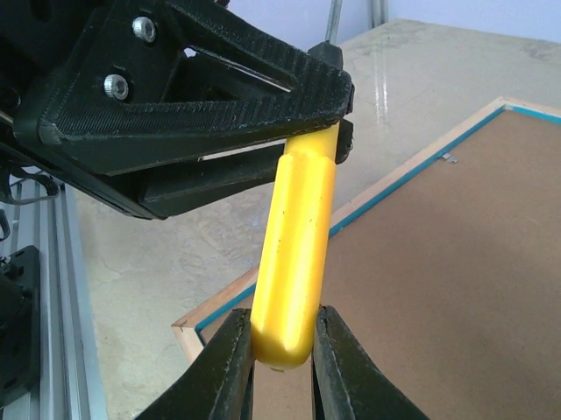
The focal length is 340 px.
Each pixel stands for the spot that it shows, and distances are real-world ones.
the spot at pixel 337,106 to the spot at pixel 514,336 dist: 0.216m.
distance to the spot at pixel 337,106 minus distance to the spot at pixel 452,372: -0.121m.
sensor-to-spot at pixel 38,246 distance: 0.426m.
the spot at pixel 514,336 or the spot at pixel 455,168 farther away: The spot at pixel 455,168.
